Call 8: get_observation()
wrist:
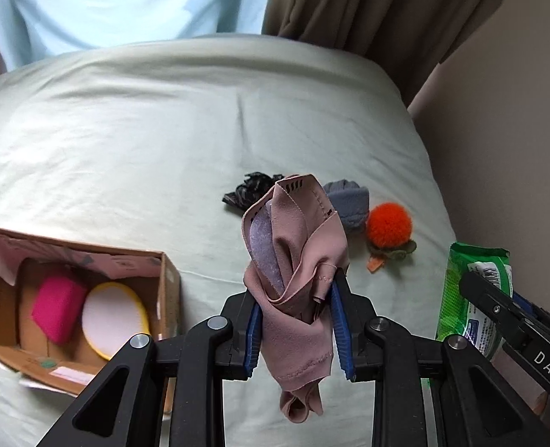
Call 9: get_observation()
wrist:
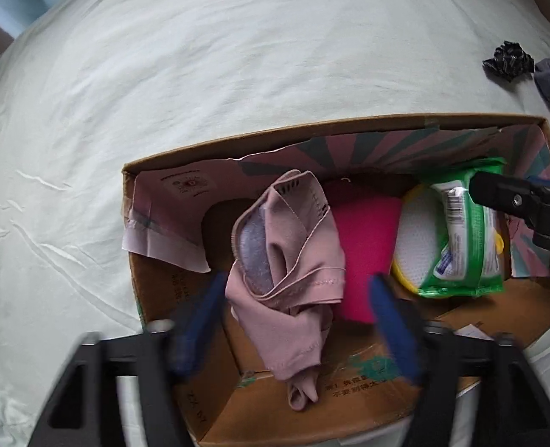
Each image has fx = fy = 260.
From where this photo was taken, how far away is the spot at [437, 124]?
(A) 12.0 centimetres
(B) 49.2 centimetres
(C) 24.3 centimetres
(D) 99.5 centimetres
(A) 12.0 centimetres
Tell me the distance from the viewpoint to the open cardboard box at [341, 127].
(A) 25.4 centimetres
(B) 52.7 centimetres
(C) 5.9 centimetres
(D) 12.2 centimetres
(D) 12.2 centimetres
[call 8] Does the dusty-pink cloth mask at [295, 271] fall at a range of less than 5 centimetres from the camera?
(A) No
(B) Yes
(A) No
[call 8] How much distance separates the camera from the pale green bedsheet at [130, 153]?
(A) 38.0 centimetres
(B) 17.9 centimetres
(A) 38.0 centimetres
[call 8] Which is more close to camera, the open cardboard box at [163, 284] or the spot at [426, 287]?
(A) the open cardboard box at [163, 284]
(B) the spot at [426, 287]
(A) the open cardboard box at [163, 284]
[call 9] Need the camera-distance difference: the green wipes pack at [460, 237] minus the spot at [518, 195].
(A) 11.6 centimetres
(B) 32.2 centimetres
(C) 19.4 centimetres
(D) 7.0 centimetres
(D) 7.0 centimetres
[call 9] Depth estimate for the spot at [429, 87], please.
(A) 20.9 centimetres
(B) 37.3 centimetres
(A) 20.9 centimetres
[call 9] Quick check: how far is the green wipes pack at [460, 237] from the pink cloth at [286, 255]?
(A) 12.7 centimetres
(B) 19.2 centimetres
(A) 12.7 centimetres
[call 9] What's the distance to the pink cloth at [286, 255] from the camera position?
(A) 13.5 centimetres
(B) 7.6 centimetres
(A) 13.5 centimetres
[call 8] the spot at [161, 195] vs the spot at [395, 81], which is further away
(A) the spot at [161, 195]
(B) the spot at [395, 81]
(B) the spot at [395, 81]
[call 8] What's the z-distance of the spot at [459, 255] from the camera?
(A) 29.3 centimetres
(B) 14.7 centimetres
(B) 14.7 centimetres
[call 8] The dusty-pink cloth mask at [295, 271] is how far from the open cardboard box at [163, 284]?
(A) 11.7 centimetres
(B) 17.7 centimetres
(B) 17.7 centimetres
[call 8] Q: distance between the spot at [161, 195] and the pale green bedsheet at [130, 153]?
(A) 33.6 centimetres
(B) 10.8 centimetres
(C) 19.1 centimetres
(B) 10.8 centimetres
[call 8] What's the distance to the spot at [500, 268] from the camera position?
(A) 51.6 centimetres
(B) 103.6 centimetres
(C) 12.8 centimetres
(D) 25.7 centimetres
(C) 12.8 centimetres
